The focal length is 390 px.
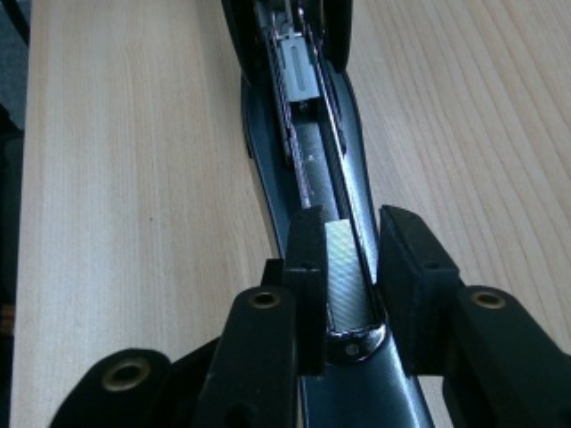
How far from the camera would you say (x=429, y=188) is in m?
0.17

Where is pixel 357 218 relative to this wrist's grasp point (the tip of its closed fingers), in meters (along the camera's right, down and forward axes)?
(0.006, -0.005, 0.020)

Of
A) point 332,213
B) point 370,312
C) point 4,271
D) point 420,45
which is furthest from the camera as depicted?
point 4,271

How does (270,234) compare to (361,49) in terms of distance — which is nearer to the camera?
(270,234)

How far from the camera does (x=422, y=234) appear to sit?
8.4 cm

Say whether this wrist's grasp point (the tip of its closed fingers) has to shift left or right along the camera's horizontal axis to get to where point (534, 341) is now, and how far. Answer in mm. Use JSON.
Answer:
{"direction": "right", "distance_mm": 19}

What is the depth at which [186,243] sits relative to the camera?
6.80 inches

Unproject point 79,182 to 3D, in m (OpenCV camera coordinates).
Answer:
(-0.094, -0.014, 0.187)

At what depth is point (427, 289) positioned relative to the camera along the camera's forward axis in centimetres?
7.1

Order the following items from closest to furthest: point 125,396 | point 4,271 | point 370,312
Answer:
1. point 125,396
2. point 370,312
3. point 4,271

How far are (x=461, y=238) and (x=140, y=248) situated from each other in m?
0.14

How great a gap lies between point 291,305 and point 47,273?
14.6 centimetres

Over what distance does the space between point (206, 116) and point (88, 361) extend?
11.8 centimetres

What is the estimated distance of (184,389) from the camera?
0.06 m

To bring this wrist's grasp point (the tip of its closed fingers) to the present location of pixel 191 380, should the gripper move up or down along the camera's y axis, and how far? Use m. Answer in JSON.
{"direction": "down", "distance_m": 0.021}

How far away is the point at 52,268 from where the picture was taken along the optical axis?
0.17 meters

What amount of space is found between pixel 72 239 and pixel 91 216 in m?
0.01

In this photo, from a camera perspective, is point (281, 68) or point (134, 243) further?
point (134, 243)

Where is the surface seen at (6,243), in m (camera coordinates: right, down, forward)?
(-0.174, 0.018, 0.257)

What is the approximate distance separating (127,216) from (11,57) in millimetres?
1087

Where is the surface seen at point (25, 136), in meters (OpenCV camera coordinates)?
(-0.125, -0.038, 0.198)

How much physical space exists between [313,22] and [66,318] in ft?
0.51

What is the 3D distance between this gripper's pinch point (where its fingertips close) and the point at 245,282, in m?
0.07

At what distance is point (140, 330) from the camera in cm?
16.2

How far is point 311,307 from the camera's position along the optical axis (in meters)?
0.08

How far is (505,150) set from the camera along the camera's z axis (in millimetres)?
175

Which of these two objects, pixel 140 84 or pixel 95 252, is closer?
pixel 95 252
